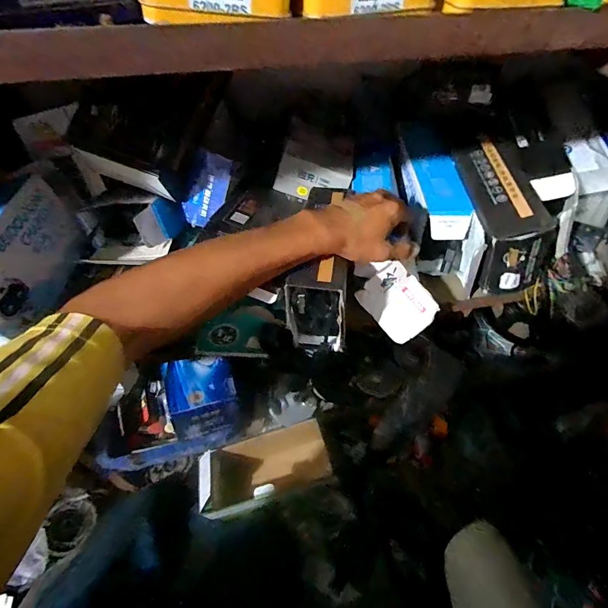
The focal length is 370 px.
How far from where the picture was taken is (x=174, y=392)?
0.612 meters

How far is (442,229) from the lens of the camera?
0.534 m

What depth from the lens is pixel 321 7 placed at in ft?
0.844

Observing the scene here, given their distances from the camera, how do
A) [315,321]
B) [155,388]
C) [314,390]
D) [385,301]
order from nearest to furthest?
[315,321]
[385,301]
[155,388]
[314,390]

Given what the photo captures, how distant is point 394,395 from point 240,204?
22.17 inches

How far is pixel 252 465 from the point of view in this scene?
0.834 m

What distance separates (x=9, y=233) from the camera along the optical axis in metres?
0.438

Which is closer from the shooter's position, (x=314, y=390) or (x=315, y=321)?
(x=315, y=321)

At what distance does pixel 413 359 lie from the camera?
85.0cm

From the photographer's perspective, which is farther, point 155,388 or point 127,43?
point 155,388

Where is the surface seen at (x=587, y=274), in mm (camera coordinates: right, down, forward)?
(466, -49, 605)

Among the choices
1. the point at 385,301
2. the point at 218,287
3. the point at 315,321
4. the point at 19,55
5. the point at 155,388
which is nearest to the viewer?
the point at 19,55

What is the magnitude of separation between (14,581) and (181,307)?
0.732 meters

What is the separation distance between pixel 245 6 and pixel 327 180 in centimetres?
34.4

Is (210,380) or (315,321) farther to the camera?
(210,380)

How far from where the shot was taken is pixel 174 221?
1.804 ft

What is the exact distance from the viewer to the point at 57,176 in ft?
1.680

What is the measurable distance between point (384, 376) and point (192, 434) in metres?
0.432

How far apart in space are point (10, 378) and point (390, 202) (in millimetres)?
395

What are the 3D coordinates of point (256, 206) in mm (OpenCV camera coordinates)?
(-70, -143, 542)

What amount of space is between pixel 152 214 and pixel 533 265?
0.532 m

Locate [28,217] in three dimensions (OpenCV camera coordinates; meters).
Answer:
(-0.349, -0.110, 0.466)

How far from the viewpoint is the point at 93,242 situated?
542 millimetres
